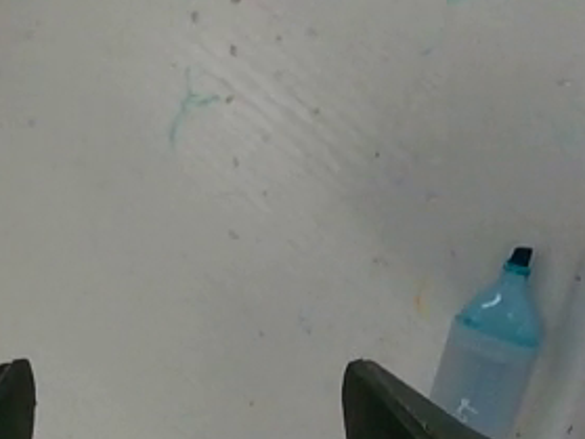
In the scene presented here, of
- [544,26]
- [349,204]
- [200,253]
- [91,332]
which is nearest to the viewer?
[544,26]

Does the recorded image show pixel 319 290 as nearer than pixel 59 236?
Yes

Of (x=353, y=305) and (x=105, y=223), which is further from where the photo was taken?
(x=105, y=223)

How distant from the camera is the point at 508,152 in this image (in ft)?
0.779

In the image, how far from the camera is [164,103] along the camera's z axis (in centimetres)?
27.7

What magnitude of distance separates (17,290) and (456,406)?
0.562 ft

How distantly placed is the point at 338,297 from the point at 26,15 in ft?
0.501

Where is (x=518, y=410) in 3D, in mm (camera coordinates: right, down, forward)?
(63, 54, 240)

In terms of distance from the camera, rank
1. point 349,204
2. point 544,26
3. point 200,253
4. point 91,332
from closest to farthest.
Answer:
point 544,26
point 349,204
point 200,253
point 91,332

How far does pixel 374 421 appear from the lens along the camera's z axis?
11.4 centimetres

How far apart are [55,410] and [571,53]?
22.0 cm

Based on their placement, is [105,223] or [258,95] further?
[105,223]

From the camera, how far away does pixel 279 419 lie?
27.5 centimetres

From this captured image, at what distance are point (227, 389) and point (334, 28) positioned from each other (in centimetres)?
12.4

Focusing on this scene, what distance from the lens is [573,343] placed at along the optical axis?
9.08 inches

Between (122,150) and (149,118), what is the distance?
16mm

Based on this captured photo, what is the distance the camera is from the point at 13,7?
0.296m

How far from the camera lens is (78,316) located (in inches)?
11.90

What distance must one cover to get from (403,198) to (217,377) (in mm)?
90

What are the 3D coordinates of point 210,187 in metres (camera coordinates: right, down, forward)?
(-0.028, -0.010, 0.274)

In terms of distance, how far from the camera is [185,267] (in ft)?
0.924

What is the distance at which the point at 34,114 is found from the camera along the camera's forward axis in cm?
29.8

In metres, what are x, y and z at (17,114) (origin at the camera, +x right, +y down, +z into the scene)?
(-0.104, -0.040, 0.302)
